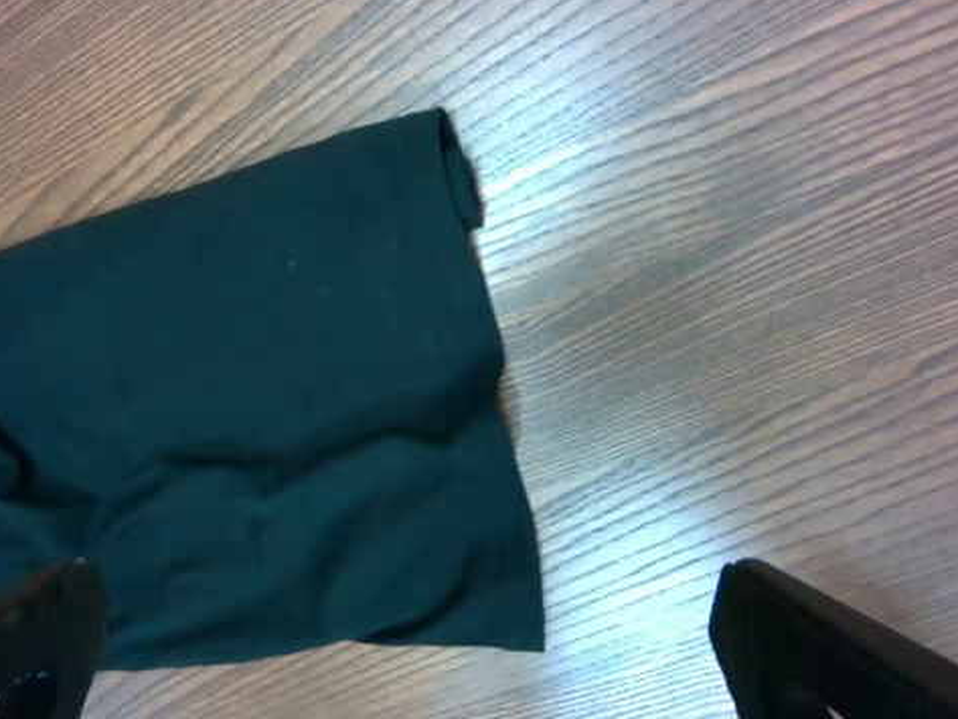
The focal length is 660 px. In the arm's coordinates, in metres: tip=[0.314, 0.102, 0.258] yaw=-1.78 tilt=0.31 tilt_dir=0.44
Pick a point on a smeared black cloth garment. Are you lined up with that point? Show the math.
Smeared black cloth garment: at (177, 395)
Where the gripper would land: (504, 328)
Error right in the picture ≈ -0.196 m
Error up in the picture ≈ -0.049 m
Picture right, in the arm's axes = (cos(yaw), sin(yaw)) = (cos(-1.78), sin(-1.78)) = (-0.208, -0.978)
Picture up, in the arm's axes = (-sin(yaw), cos(yaw)) = (0.978, -0.208)
Move = error right * picture right + error up * picture up = -0.196 * (-0.208, -0.978) + (-0.049) * (0.978, -0.208) = (-0.007, 0.202) m
New position = tip + move = (0.314, 0.102) + (-0.007, 0.202) = (0.307, 0.304) m
Distance to move = sqrt((-0.007)^2 + 0.202^2) = 0.202 m
Lined up (within 0.02 m)? 0.202 >= 0.02, so no
